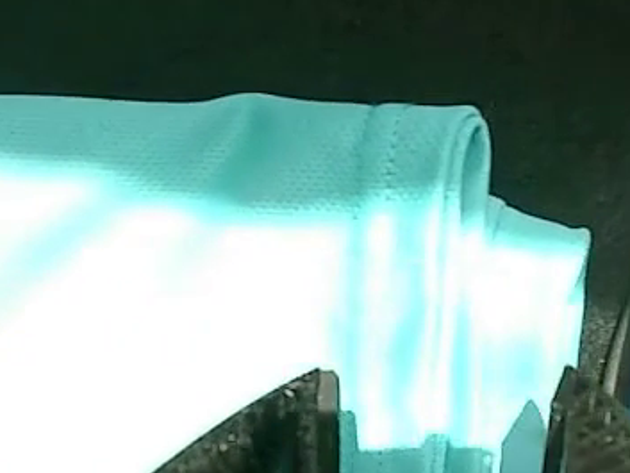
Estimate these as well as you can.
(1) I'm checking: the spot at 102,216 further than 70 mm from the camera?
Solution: Yes.
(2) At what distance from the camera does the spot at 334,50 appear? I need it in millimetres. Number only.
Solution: 196
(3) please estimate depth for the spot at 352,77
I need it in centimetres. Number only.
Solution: 19.6
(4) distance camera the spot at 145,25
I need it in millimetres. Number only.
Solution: 199
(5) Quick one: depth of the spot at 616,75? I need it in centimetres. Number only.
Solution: 19.1
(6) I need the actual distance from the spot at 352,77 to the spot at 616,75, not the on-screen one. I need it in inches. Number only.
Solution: 2.5
